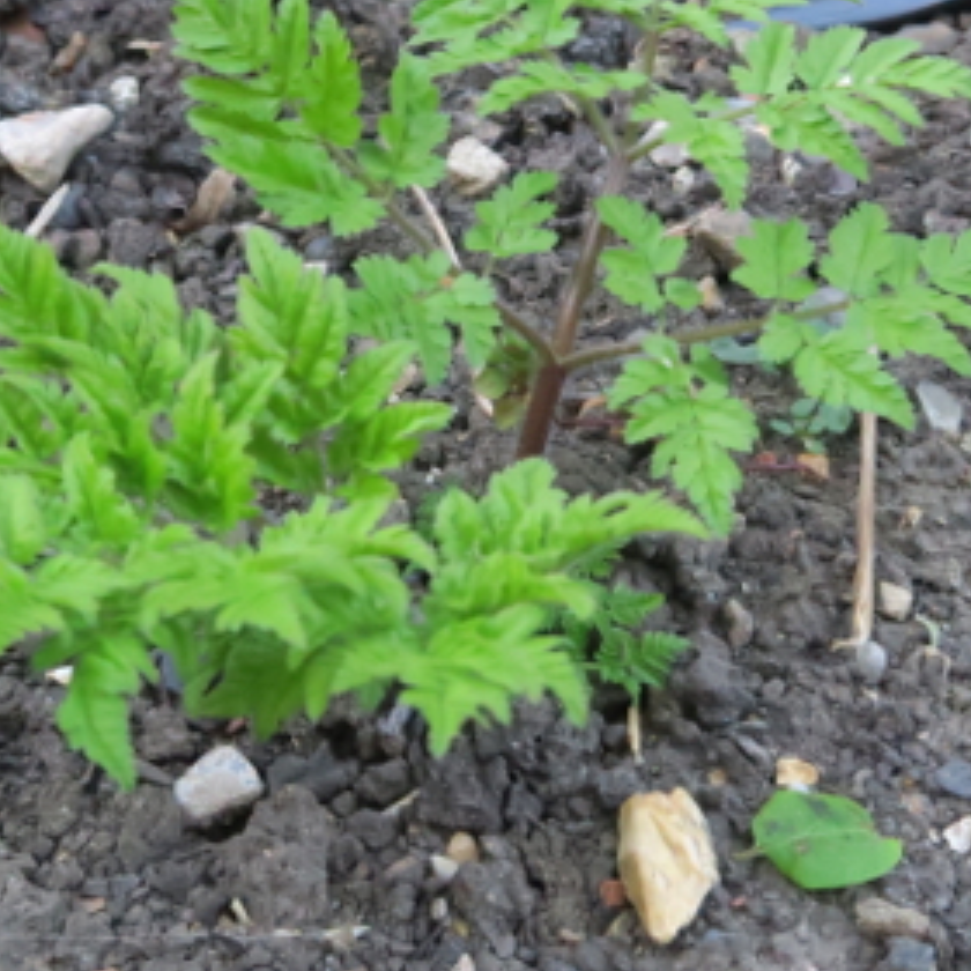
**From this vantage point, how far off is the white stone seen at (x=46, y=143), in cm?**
Approx. 48.9 centimetres.

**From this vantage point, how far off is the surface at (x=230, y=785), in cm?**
Approx. 38.5 centimetres.

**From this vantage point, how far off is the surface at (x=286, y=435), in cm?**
Approx. 36.3 centimetres.

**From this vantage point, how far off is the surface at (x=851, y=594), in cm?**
Approx. 42.2 centimetres.

